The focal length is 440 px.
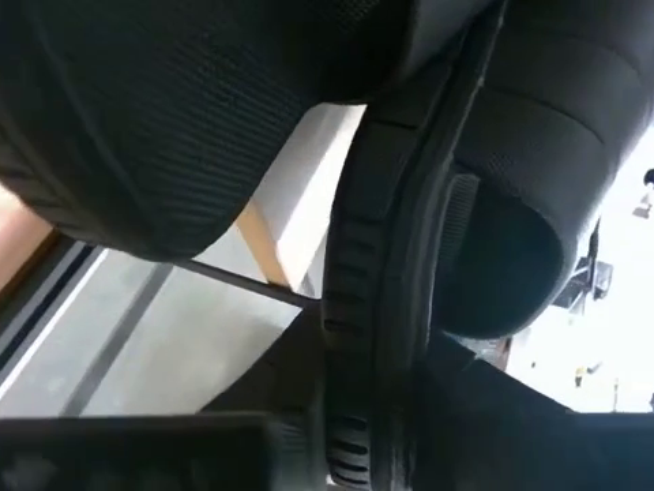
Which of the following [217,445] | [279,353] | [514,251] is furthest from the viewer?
[514,251]

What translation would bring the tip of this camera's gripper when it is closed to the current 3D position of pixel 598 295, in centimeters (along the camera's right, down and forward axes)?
(238.3, 42.0, 378.0)

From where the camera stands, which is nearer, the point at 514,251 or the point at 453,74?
the point at 453,74

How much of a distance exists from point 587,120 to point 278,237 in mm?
102

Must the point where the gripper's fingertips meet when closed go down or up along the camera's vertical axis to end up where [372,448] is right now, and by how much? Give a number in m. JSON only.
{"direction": "down", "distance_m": 0.020}

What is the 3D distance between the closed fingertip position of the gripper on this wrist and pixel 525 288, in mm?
44

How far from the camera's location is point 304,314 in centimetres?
9.7

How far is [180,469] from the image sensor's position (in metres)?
0.035

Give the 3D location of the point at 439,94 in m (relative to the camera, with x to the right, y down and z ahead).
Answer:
(0.022, -0.029, 0.085)

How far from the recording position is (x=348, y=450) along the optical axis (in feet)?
0.279

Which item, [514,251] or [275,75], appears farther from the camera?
[514,251]

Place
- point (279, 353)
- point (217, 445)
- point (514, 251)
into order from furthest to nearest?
point (514, 251)
point (279, 353)
point (217, 445)

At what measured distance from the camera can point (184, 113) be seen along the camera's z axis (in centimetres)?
6.7

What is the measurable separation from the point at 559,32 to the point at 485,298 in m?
0.067

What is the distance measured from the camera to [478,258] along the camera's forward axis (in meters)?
0.123

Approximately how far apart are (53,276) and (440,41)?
0.761 feet

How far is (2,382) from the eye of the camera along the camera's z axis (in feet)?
0.733

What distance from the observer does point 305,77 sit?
0.091 meters

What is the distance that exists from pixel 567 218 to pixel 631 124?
0.095 ft

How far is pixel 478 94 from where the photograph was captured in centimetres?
9.3

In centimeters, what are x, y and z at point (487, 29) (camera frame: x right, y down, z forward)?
(3.3, -4.5, 9.2)

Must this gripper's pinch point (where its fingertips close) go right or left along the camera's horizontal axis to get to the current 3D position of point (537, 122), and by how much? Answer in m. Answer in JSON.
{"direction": "right", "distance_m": 0.035}

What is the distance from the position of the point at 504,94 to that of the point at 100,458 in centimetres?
9.5

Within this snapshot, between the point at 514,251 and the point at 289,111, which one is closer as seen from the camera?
the point at 289,111

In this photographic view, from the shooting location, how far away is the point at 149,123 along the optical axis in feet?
0.201

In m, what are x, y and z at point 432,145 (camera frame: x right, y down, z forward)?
(0.020, -0.019, 0.082)
